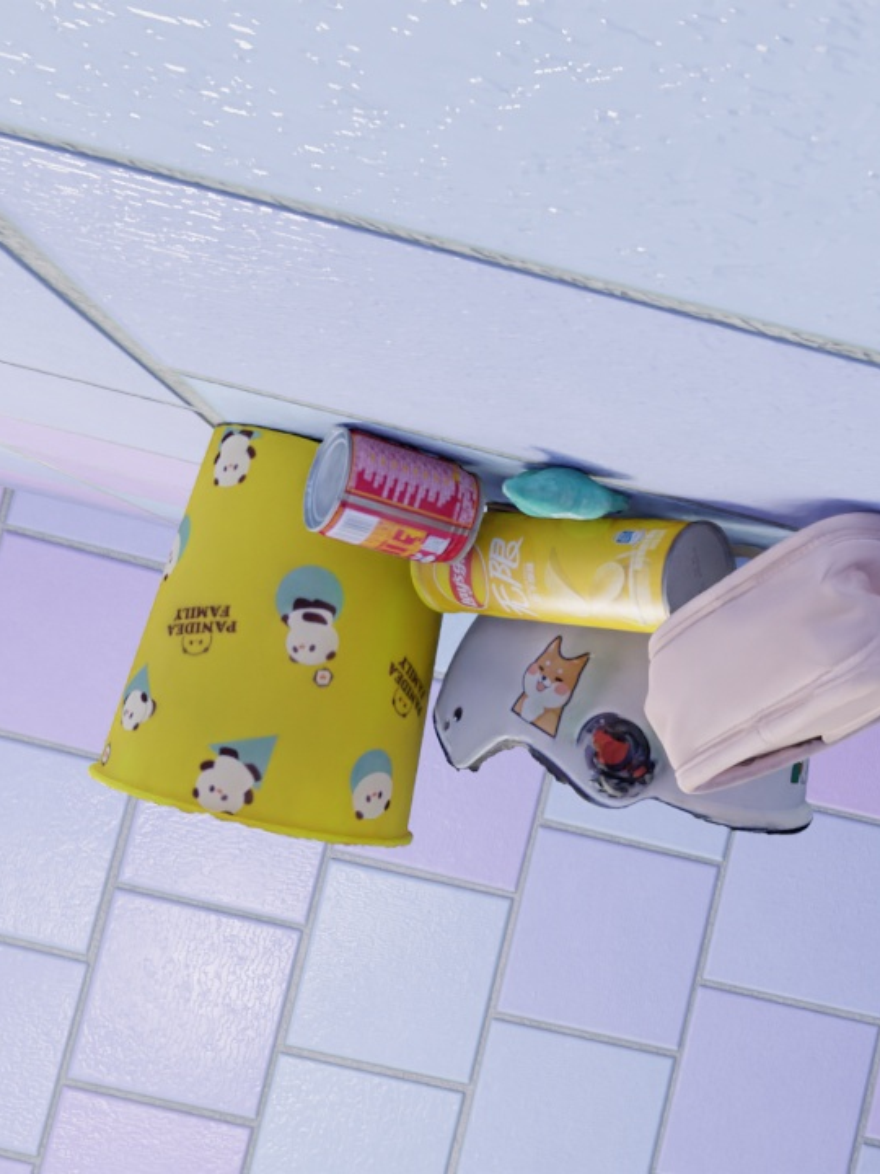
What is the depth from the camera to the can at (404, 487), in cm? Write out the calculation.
Edges: (308, 472), (478, 527)
Actual span parallel to the image plane ≈ 10.8 cm
Span in the image = sqrt((478 - 308)^2 + (527 - 472)^2) = 179 px
Focal length ≈ 1500 px
Distance from the camera = focal length * actual span / span in the image = 1500 * 10.8 / 179 = 90.5 cm
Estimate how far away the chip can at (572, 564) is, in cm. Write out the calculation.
Edges: (410, 561), (716, 582)
Actual span parallel to the image plane ≈ 19.0 cm
Span in the image = sqrt((716 - 410)^2 + (582 - 561)^2) = 307 px
Distance from the camera = focal length * actual span / span in the image = 1500 * 19.0 / 307 = 92.8 cm
